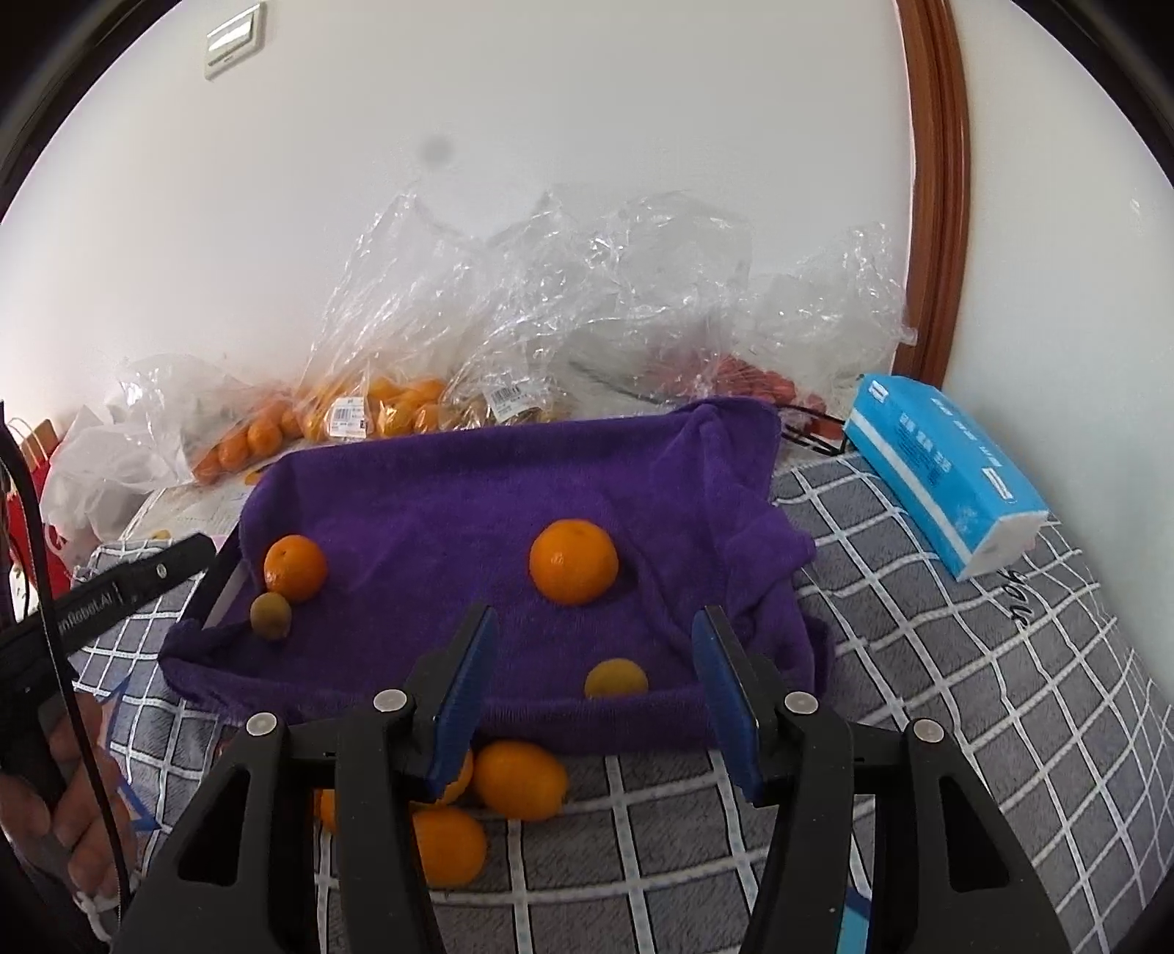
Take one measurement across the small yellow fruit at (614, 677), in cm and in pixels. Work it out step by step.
Actual span ~ 2.4 cm
Edges: (585, 680), (645, 674)
Span in pixels = sqrt((645 - 585)**2 + (680 - 674)**2) = 60 px
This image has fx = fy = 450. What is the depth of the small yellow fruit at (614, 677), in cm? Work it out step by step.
Distance = focal length * actual span / span in pixels = 450 * 2.4 / 60 = 18.0 cm
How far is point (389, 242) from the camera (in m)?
0.303
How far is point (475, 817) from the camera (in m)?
0.143
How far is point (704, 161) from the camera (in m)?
0.344
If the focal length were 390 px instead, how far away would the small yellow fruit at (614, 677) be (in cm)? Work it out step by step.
Distance = focal length * actual span / span in pixels = 390 * 2.4 / 60 = 15.6 cm
